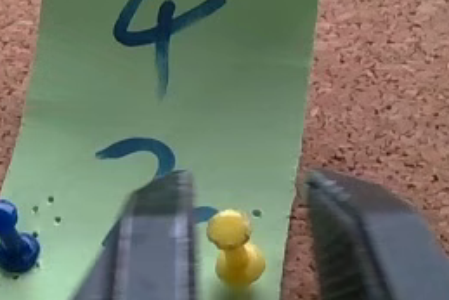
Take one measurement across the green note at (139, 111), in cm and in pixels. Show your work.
Physical size: about 5.3 cm
Edge pixels: (24, 95), (302, 135)
Size in pixels = sqrt((302 - 24)^2 + (135 - 95)^2) = 281 px
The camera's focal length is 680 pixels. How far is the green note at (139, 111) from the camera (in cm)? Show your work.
Depth = focal length * physical size / size in pixels = 680 * 5.3 / 281 = 12.8 cm
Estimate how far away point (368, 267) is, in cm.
7.1
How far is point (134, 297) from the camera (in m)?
0.071
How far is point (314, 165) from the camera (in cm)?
11.9
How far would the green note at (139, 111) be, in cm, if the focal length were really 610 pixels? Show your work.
Depth = focal length * physical size / size in pixels = 610 * 5.3 / 281 = 11.5 cm
